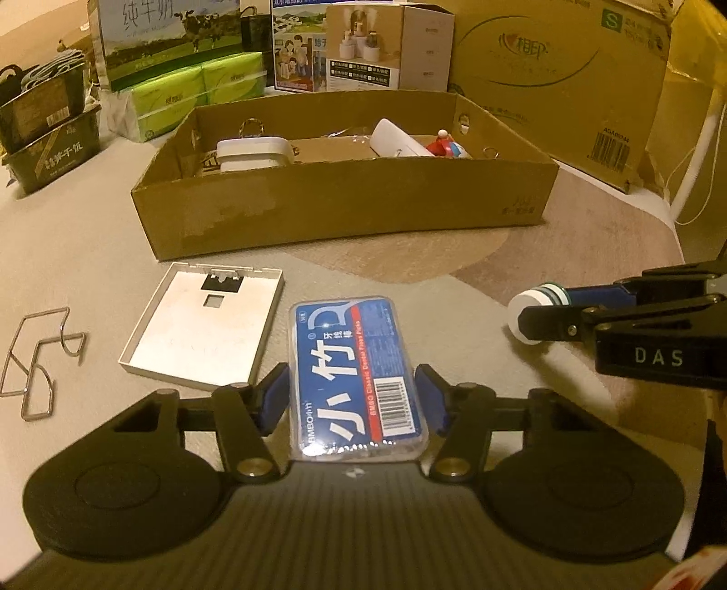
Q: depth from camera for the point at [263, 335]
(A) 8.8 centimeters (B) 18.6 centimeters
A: (B)
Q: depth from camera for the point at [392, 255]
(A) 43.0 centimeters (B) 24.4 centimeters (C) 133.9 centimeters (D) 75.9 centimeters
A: (B)
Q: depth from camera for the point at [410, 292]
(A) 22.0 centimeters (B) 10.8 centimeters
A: (A)
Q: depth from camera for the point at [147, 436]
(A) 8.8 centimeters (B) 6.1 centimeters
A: (B)
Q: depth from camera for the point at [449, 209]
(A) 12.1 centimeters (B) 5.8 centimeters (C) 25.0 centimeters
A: (C)
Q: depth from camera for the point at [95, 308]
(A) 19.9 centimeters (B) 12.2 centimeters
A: (A)
